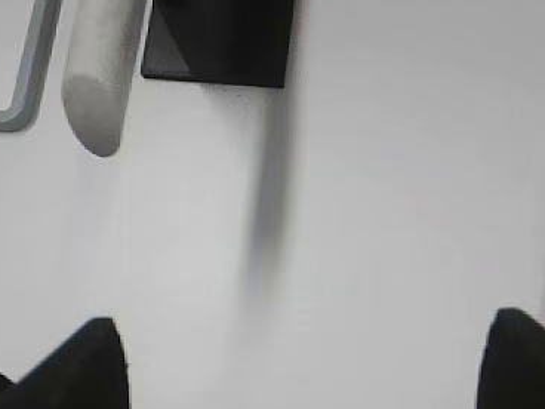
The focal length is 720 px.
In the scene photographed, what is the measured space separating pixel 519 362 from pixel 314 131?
287 mm

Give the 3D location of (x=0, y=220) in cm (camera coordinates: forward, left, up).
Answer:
(38.8, 14.1, -0.8)

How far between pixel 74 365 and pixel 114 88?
15.4cm

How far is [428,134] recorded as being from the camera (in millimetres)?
371

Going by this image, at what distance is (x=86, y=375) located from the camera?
0.100 meters

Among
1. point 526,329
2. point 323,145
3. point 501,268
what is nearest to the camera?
point 526,329

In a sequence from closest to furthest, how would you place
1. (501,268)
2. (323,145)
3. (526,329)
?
1. (526,329)
2. (501,268)
3. (323,145)

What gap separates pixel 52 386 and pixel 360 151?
0.292 m

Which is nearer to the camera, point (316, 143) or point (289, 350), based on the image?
point (289, 350)

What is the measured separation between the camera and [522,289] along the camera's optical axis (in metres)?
0.344

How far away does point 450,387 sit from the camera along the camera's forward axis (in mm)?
336

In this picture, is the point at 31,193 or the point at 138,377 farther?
the point at 31,193

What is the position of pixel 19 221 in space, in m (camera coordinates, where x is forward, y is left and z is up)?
(0.386, 0.131, -0.009)

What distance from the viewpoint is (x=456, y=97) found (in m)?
0.375

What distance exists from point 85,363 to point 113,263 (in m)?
0.279

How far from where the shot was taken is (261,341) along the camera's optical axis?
353 mm

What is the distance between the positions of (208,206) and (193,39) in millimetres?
84

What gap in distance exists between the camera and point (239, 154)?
0.381m

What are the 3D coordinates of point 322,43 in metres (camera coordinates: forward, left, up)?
(0.393, -0.027, 0.087)

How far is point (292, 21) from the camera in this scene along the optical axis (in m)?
0.399

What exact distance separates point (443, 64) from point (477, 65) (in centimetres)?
1.8

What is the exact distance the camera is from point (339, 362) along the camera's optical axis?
0.346m
